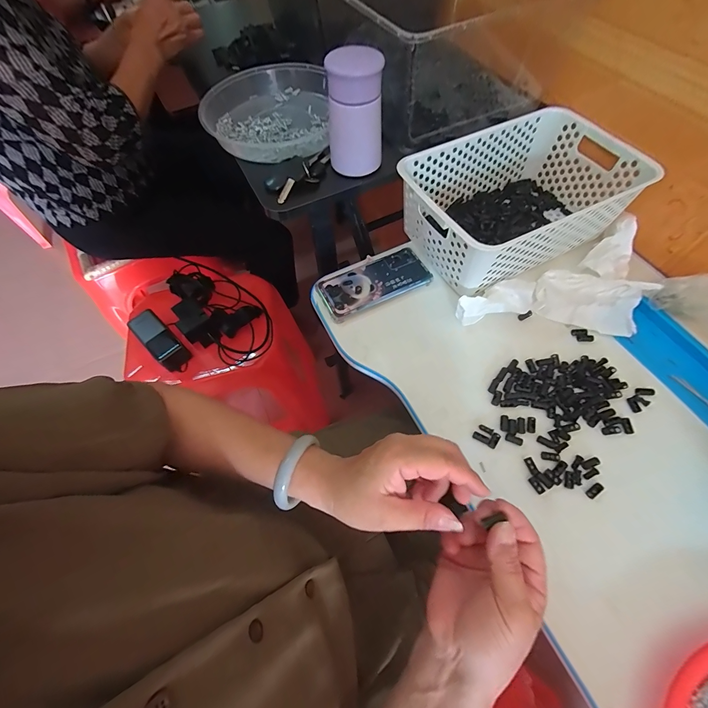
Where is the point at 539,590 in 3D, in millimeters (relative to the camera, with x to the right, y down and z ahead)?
(139, 177, 250)

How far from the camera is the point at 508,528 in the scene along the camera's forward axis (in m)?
0.248

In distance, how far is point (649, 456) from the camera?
386 millimetres

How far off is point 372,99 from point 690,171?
0.444m

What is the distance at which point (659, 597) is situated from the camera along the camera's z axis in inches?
12.19

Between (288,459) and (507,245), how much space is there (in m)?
0.349

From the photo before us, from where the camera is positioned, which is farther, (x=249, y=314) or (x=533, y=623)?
(x=249, y=314)

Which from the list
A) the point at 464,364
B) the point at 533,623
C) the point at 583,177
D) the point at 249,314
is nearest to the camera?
the point at 533,623

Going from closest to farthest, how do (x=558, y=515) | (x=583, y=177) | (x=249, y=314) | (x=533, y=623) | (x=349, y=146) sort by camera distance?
(x=533, y=623)
(x=558, y=515)
(x=349, y=146)
(x=583, y=177)
(x=249, y=314)

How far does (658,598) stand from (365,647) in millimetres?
287

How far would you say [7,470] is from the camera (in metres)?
0.191

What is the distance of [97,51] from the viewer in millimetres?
745

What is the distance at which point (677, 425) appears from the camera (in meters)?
0.399

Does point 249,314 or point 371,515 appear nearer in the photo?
point 371,515

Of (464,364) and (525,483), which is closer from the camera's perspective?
(525,483)

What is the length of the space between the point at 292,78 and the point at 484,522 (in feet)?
2.432

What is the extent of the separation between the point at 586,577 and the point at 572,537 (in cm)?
3.5

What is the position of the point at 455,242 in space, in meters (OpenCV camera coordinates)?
(0.133, -0.146, 0.435)

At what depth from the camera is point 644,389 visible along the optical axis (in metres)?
0.416

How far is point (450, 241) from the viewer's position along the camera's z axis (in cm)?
44.3

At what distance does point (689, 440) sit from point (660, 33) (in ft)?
1.687

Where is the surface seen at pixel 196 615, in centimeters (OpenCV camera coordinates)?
(-10.1, 16.8, 21.5)

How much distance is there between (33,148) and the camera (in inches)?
23.46
